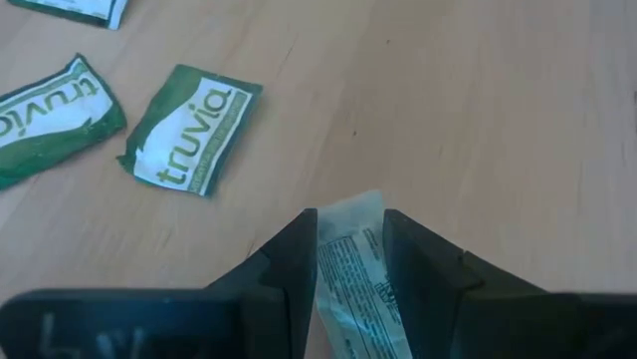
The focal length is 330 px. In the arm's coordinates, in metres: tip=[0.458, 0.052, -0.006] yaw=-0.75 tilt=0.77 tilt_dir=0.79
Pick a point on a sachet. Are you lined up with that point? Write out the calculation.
Sachet: pixel (350, 261)
Going straight down, the gripper lands at: (348, 233)
Gap right in the picture ~ 0.000 m
Gap up in the picture ~ -0.009 m
Picture right, in the arm's axes = (cos(yaw), sin(yaw)) = (cos(-0.75), sin(-0.75)) = (0.732, -0.682)
Picture up, in the arm's axes = (-sin(yaw), cos(yaw)) = (0.682, 0.732)
Move = gap right * picture right + gap up * picture up = 0.000 * (0.732, -0.682) + (-0.009) * (0.682, 0.732) = (-0.006, -0.007) m
Goal = tip + move = (0.458, 0.052) + (-0.006, -0.007) = (0.452, 0.045) m
Length of the move = sqrt((-0.006)**2 + (-0.007)**2) = 0.009 m
Lined up (within 0.02 m)? 0.009 < 0.02, so yes
